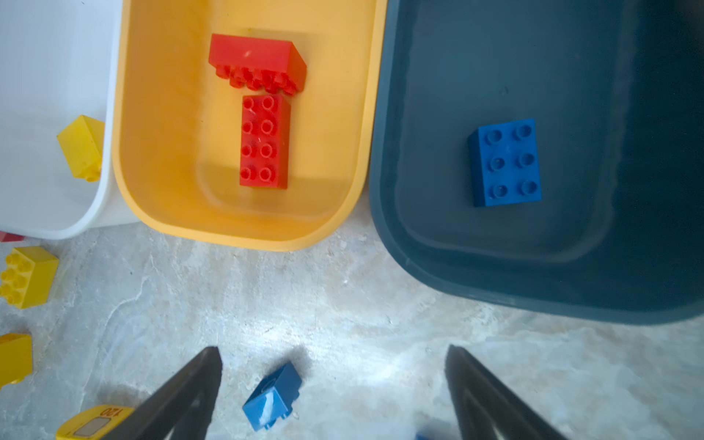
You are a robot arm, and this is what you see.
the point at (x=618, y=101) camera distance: 156 mm
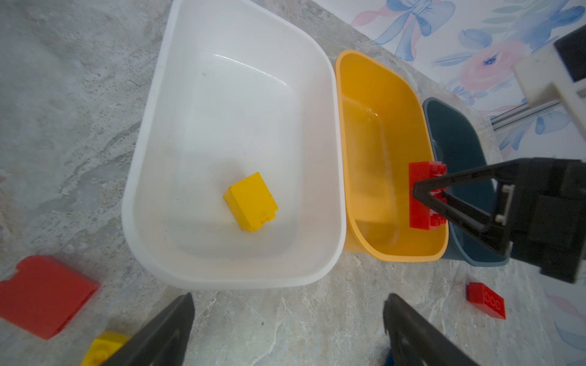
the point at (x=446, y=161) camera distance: 409 mm
